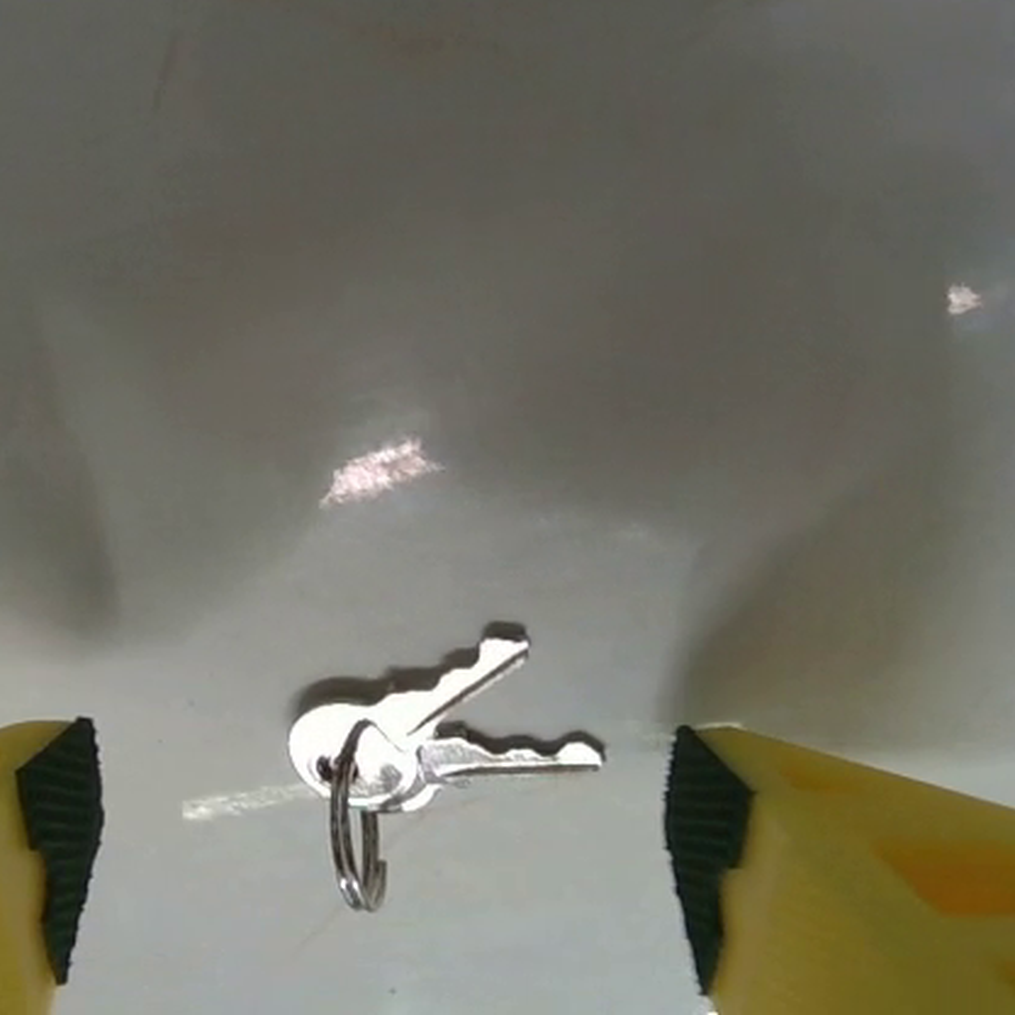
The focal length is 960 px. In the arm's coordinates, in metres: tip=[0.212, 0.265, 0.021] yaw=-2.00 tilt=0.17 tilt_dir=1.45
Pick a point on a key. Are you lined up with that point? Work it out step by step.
Key: at (390, 748)
Where the gripper would land: (398, 711)
Gap right in the picture ≈ -0.001 m
Gap up in the picture ≈ -0.006 m
Picture right, in the arm's axes = (cos(yaw), sin(yaw)) = (cos(-2.00), sin(-2.00)) = (-0.416, -0.909)
Picture up, in the arm's axes = (-sin(yaw), cos(yaw)) = (0.909, -0.416)
Move = gap right × picture right + gap up × picture up = -0.001 × (-0.416, -0.909) + (-0.006) × (0.909, -0.416) = (-0.005, 0.003) m
New position = tip + move = (0.212, 0.265) + (-0.005, 0.003) = (0.207, 0.268) m
Distance to move = √((-0.005)² + 0.003²) = 0.006 m
Lined up (within 0.02 m)? 0.006 < 0.02, so yes
